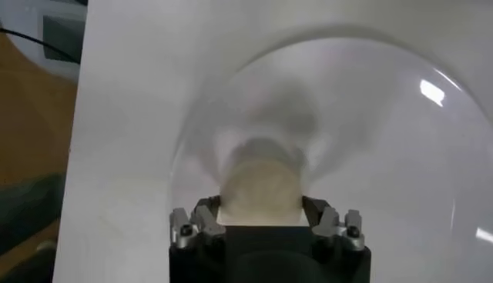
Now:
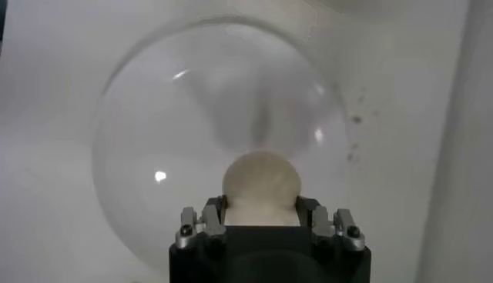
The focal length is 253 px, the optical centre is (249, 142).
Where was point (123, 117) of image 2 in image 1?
[202, 170]
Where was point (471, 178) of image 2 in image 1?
out of view
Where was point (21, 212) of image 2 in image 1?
[94, 268]
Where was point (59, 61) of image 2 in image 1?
[135, 106]
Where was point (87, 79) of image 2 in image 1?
[163, 125]
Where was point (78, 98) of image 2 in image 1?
[153, 147]
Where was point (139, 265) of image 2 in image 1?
out of view
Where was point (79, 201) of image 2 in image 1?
[151, 259]
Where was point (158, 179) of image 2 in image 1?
hidden
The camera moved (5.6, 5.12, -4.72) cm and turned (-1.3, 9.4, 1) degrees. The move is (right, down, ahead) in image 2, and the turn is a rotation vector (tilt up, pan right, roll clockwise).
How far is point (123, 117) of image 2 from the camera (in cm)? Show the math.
Same point in image 1: (202, 170)
Lens distortion: small
With the camera's turn undone = (202, 170) rotated by (1.3, -9.4, -1) degrees = (158, 167)
Disparity in y = 167 - 117 = 50 px
Pixels from centre = 167 - 142 = 25 px
Depth = (focal length * move down - pixels from centre * move ahead) / disparity = (253 * 5.12 - 25 * (-4.72)) / 50 = (1295.36 - (-118)) / 50 = 1413.36 / 50 = 28.3 cm
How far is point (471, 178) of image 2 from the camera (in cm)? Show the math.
Same point in image 1: out of view, so can't triangulate
Depth ~ 37.2 cm
